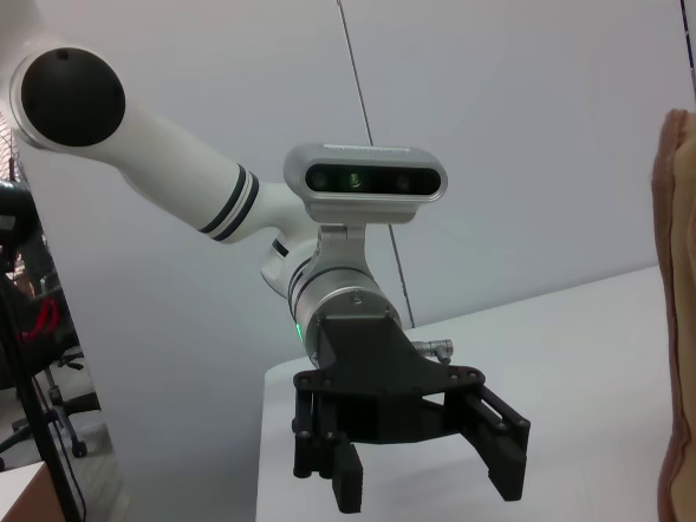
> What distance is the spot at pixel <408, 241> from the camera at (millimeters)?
868 mm or so.
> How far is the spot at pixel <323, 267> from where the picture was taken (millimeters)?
Maybe 503 mm.
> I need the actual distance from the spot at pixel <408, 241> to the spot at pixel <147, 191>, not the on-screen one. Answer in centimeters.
About 40.7 cm, straight-line.
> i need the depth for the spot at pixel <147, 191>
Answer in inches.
Estimated at 20.8 in.
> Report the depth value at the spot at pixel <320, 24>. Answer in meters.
The spot at pixel <320, 24> sits about 0.819 m away.
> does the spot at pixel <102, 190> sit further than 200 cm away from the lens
no
